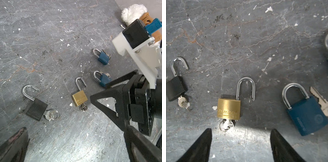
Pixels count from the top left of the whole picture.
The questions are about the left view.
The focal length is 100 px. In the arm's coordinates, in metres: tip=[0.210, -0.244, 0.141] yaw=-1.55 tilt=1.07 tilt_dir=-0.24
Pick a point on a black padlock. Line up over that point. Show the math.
Black padlock: pixel (36, 109)
Where the gripper would land: (47, 139)
Gap right in the image ≈ -0.030 m
Gap up in the image ≈ 0.045 m
Image right, in the arm's axes = (cos(yaw), sin(yaw)) = (cos(-1.55), sin(-1.55)) = (0.021, -1.000)
Image up, in the arm's axes = (-sin(yaw), cos(yaw)) = (1.000, 0.021)
Move = gap right × image right + gap up × image up = -0.030 × (0.021, -1.000) + 0.045 × (1.000, 0.021) = (0.044, 0.031) m
Target = tip + move = (0.210, -0.244) + (0.044, 0.031) = (0.254, -0.213) m
Distance to move = √(0.044² + 0.031²) = 0.054 m
Already lined up (within 0.02 m)? 0.054 ≥ 0.02, so no
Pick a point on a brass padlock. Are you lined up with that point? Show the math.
Brass padlock: pixel (79, 98)
Where the gripper would land: (47, 139)
Gap right in the image ≈ 0.063 m
Gap up in the image ≈ 0.081 m
Image right, in the arm's axes = (cos(yaw), sin(yaw)) = (cos(-1.55), sin(-1.55)) = (0.021, -1.000)
Image up, in the arm's axes = (-sin(yaw), cos(yaw)) = (1.000, 0.021)
Move = gap right × image right + gap up × image up = 0.063 × (0.021, -1.000) + 0.081 × (1.000, 0.021) = (0.082, -0.061) m
Target = tip + move = (0.210, -0.244) + (0.082, -0.061) = (0.292, -0.305) m
Distance to move = √(0.082² + (-0.061)²) = 0.102 m
Lined up (within 0.02 m)? 0.102 ≥ 0.02, so no
